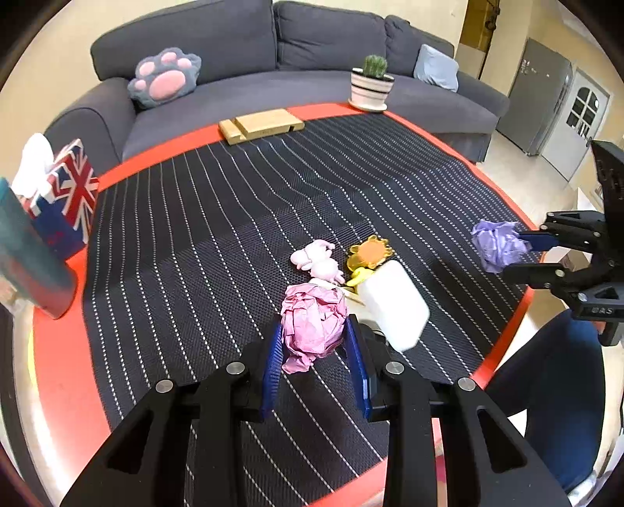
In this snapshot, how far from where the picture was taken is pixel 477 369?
15.7cm

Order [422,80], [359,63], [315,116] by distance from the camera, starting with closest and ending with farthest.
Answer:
1. [315,116]
2. [359,63]
3. [422,80]

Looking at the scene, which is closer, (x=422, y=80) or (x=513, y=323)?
(x=513, y=323)

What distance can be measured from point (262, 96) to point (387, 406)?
0.746 metres

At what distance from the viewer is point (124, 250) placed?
19.6 centimetres

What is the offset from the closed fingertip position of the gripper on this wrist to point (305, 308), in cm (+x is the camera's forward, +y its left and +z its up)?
(-2.6, 0.4, 1.5)

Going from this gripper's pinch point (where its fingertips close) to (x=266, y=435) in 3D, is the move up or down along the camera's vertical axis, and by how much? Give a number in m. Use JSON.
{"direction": "down", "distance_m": 0.078}

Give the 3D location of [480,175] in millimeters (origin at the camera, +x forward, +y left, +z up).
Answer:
(343, -306, 164)

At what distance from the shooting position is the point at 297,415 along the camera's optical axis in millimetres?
137

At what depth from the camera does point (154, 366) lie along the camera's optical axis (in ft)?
0.465

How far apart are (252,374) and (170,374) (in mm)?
113

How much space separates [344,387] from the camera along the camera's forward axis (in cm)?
15.0

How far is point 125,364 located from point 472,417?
222mm

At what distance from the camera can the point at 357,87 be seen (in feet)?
1.309

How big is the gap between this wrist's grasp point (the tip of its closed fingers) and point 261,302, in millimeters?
66

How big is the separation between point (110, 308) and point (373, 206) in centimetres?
28.6

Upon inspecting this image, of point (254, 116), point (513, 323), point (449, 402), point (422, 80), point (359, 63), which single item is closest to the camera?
point (449, 402)

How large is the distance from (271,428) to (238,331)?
0.244 ft

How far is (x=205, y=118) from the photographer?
18.29 inches

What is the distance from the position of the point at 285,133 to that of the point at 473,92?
172.7 cm

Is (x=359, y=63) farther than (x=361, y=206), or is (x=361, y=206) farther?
(x=359, y=63)

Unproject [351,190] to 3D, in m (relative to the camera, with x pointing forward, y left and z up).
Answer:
(0.260, -0.042, 0.084)

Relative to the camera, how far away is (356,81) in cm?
38.8

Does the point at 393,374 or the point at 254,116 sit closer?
the point at 393,374

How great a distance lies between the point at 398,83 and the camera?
0.841 m

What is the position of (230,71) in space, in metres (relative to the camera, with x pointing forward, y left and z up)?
(0.722, 0.356, 0.816)

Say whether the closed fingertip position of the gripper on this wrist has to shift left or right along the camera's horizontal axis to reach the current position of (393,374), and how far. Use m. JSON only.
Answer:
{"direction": "right", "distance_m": 0.027}
